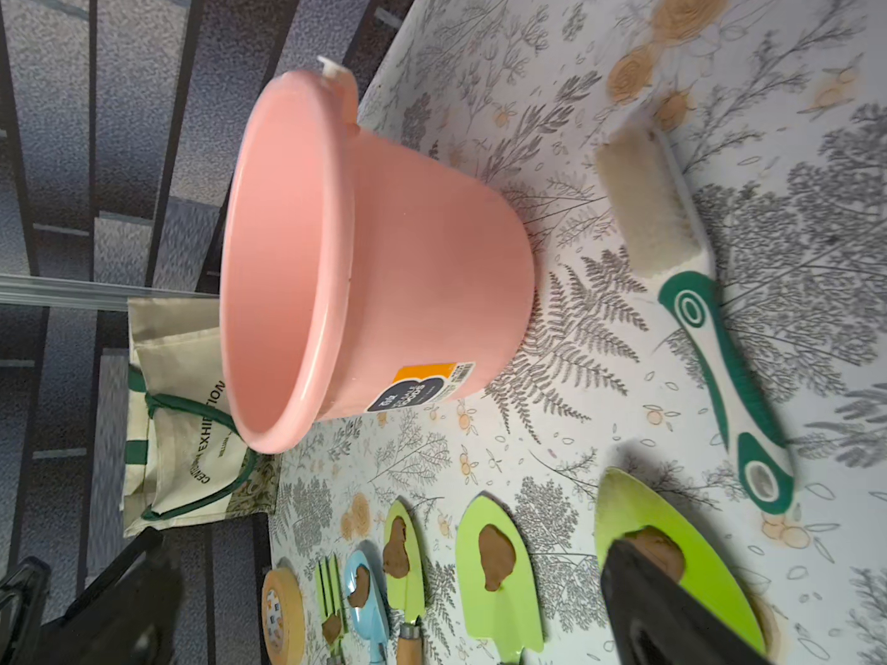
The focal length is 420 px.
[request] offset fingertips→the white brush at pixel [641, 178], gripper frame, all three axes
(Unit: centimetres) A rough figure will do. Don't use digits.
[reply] Right thirteen centimetres / up five centimetres / forward seventeen centimetres
